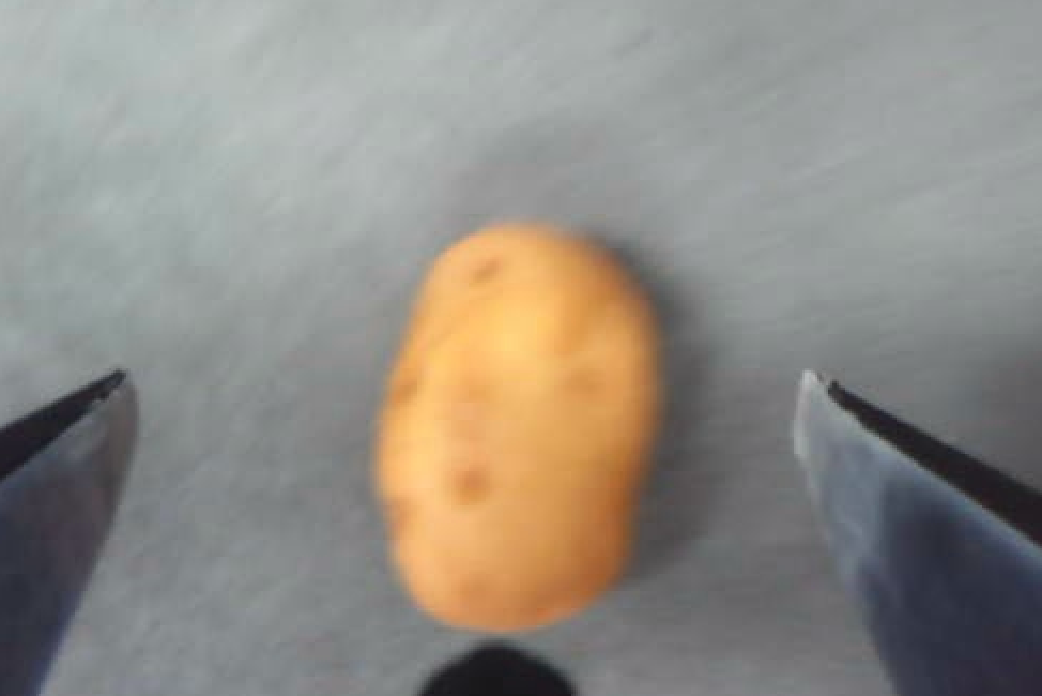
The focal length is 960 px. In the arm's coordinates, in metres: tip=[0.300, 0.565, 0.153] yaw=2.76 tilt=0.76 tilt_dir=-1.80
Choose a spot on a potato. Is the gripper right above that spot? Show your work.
Potato: at (523, 427)
Spot straight below the gripper: (527, 463)
Gap right in the picture ≈ -0.001 m
Gap up in the picture ≈ 0.007 m
Picture right, in the arm's axes = (cos(yaw), sin(yaw)) = (cos(2.76), sin(2.76)) = (-0.928, 0.372)
Picture up, in the arm's axes = (-sin(yaw), cos(yaw)) = (-0.372, -0.928)
Move = gap right × picture right + gap up × picture up = -0.001 × (-0.928, 0.372) + 0.007 × (-0.372, -0.928) = (-0.002, -0.007) m
Target = tip + move = (0.300, 0.565) + (-0.002, -0.007) = (0.298, 0.558) m
Distance to move = √((-0.002)² + (-0.007)²) = 0.007 m
Lined up (within 0.02 m)? 0.007 < 0.02, so yes
